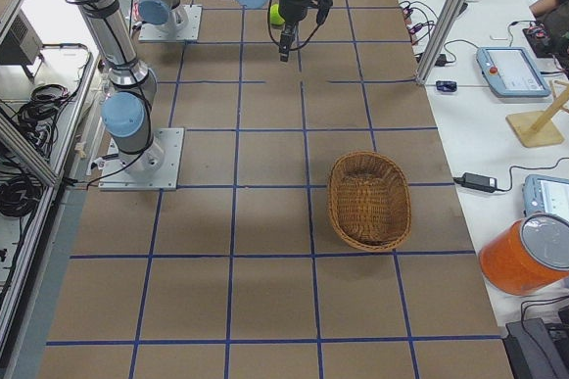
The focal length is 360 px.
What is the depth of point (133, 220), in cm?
112.3
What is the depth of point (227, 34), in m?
1.567
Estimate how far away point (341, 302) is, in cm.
99.6
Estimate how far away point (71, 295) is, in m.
1.008
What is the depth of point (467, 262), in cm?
104.8
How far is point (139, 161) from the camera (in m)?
1.144
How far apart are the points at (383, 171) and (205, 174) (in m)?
0.583
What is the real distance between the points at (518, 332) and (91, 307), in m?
1.153
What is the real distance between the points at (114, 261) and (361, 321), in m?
0.722
